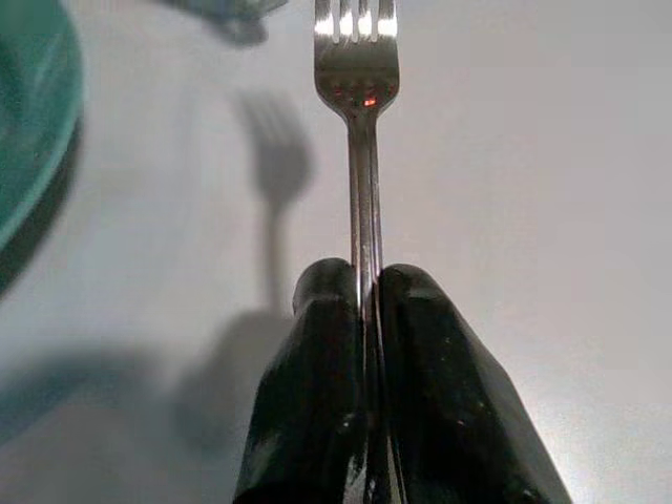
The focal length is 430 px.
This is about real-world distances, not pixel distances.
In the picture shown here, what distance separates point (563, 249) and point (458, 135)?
0.061 meters

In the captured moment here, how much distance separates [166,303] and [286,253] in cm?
4.1

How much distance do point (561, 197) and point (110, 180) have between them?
0.168m

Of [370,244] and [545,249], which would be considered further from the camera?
[545,249]

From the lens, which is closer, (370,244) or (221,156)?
(370,244)

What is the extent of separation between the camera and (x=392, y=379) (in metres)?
0.074

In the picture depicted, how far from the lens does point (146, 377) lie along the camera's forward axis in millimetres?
121

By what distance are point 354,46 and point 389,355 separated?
0.089m

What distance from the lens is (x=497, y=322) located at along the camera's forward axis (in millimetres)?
140

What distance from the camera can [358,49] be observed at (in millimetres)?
122

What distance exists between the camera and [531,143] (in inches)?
7.03

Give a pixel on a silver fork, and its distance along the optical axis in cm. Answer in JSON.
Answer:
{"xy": [357, 63], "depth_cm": 12.1}

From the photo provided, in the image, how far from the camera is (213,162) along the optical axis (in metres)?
0.159

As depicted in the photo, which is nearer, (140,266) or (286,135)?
(140,266)

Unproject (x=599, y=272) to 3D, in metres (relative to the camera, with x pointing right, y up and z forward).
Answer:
(0.093, -0.009, 0.151)

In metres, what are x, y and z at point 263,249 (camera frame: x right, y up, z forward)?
(-0.025, 0.000, 0.143)

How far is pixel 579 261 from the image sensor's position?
153 millimetres

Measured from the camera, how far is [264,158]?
0.530ft
